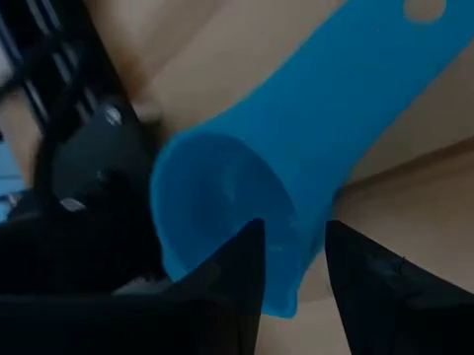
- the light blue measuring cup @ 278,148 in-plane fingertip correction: 0.8 centimeters to the left and 3.0 centimeters up
